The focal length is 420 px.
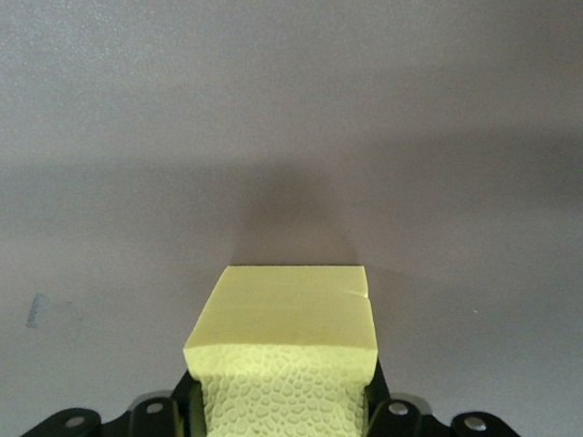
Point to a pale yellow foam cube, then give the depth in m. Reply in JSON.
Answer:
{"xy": [284, 381], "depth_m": 0.125}

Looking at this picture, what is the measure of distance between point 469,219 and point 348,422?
0.097 meters

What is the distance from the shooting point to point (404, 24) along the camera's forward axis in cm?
15.2

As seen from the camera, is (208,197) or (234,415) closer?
(234,415)

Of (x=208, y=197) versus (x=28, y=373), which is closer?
(x=208, y=197)

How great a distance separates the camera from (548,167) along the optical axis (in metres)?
0.163

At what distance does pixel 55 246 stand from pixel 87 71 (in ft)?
0.253

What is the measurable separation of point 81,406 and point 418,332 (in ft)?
0.562

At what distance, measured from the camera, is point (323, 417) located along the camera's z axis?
0.415 ft

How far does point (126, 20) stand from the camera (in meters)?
0.159

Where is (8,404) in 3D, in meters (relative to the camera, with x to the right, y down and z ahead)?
(-0.143, 0.094, 0.214)

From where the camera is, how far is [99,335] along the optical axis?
7.78 inches

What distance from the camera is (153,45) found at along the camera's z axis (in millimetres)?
161

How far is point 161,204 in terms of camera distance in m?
0.178

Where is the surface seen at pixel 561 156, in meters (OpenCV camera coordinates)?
(0.109, -0.025, 0.162)

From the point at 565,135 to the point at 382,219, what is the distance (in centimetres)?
7.9

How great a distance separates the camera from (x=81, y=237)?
0.185 m

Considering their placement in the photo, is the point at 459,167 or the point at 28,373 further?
the point at 28,373
